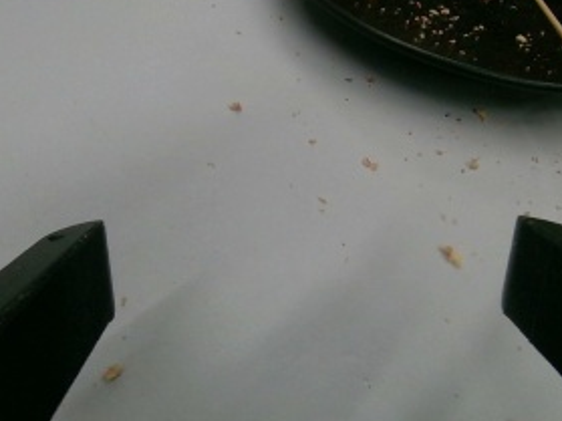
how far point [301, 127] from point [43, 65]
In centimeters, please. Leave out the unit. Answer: 10.6
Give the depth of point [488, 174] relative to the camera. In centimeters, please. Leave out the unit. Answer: 16.0
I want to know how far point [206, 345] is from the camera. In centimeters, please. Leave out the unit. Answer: 11.5
